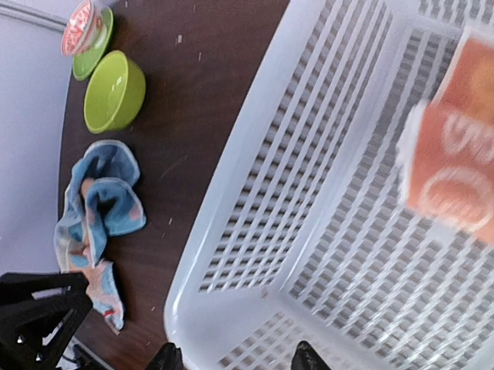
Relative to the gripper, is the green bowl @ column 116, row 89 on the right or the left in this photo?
left
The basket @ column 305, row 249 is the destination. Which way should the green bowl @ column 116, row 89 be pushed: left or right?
right
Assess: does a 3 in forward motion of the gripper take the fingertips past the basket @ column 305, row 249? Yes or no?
No
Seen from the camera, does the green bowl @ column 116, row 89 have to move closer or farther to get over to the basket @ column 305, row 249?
closer
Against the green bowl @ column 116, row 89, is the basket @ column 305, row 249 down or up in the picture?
down
